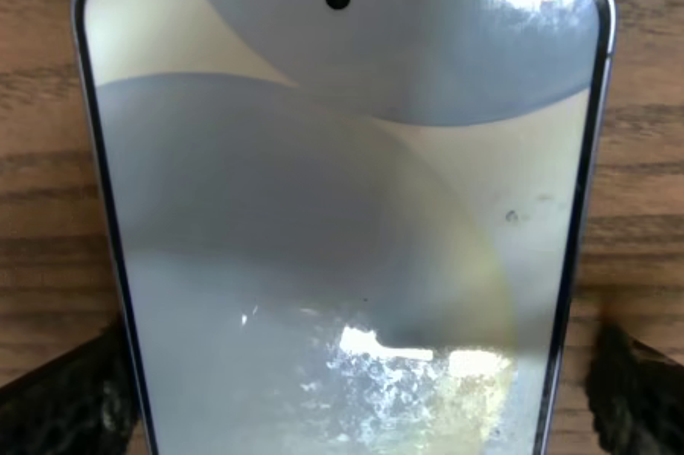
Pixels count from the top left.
How far is the phone at (346, 99) displaced sideways from the gripper fingers (centimetres)?
left 0.3 cm
vertical distance from gripper axis to the phone at (346, 99) (gripper frame) (centimetres)?
up 4.9 cm
Along the approach direction, how far is the phone at (346, 99) past the fingertips (centimetres)?
0.8 cm
